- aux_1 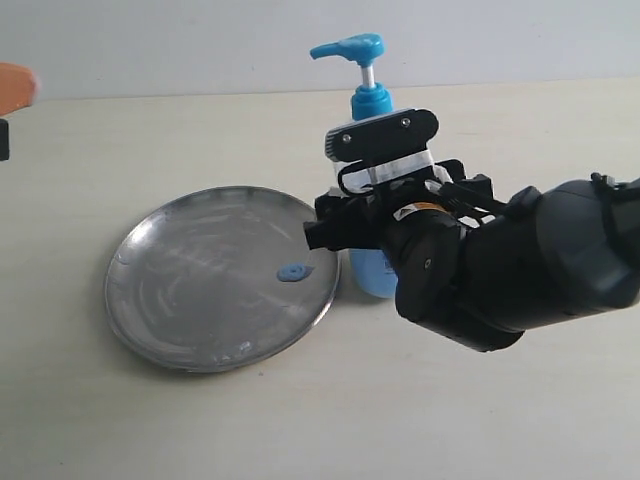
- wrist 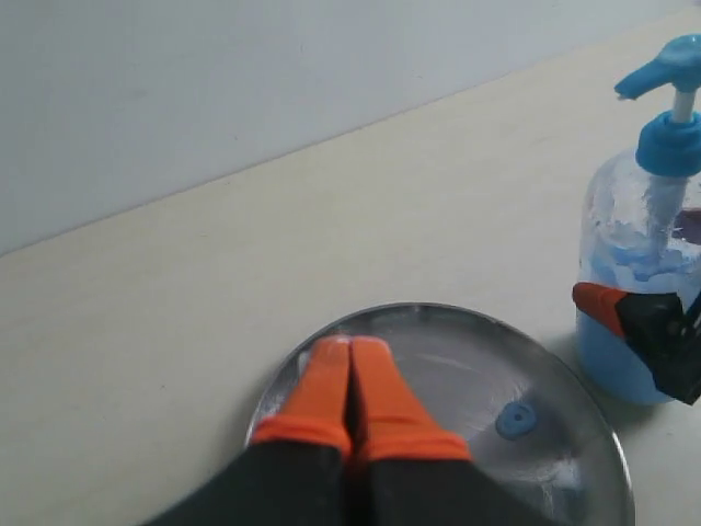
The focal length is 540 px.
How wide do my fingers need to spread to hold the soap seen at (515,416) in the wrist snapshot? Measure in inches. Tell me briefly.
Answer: 1.2 inches wide.
